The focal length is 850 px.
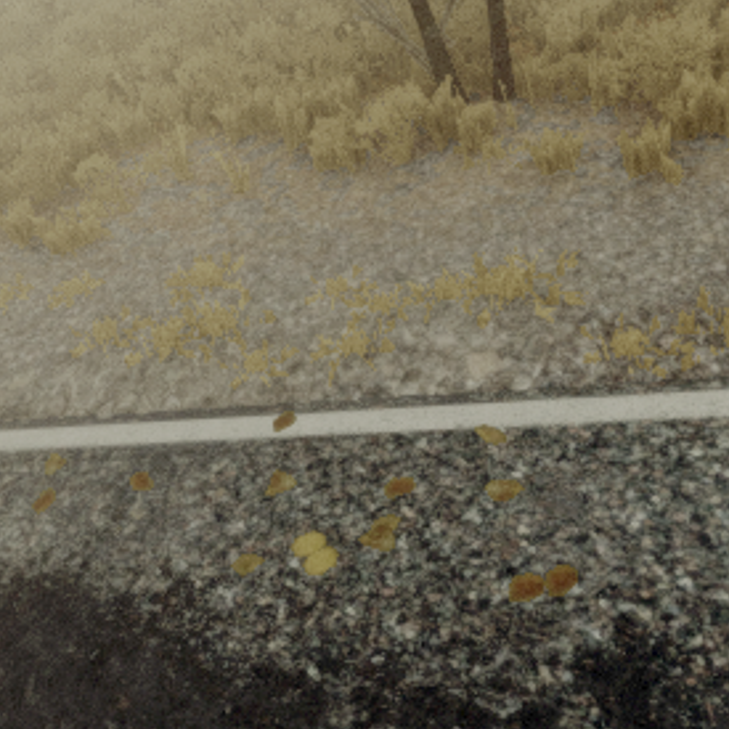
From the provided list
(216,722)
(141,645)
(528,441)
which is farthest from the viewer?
(528,441)

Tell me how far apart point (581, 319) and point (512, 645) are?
6.50ft

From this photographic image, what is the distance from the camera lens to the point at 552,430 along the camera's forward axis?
13.4 feet

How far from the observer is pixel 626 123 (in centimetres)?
597

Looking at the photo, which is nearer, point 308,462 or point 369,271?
point 308,462

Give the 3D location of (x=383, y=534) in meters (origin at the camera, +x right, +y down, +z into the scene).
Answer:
(0.05, 0.70, 3.81)

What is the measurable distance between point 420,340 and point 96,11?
6.94 meters

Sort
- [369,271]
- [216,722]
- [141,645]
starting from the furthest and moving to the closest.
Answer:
[369,271], [141,645], [216,722]

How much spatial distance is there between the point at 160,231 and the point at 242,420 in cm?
237

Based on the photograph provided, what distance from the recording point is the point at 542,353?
15.1ft

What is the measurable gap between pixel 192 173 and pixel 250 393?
267 centimetres

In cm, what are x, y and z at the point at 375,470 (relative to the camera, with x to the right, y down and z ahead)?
(2, 47, 411)

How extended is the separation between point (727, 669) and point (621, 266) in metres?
2.39

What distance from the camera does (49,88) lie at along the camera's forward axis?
938 cm

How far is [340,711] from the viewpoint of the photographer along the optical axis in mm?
3311

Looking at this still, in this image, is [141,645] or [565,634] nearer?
[565,634]

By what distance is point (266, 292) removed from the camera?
5.49 m

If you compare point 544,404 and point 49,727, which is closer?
point 49,727

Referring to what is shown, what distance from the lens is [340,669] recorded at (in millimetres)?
3428

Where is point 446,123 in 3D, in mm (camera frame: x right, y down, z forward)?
(566, -1791, 6181)

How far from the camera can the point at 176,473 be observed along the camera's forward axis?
4.33m

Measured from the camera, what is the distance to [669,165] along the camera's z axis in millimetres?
5303

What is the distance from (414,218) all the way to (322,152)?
108 cm
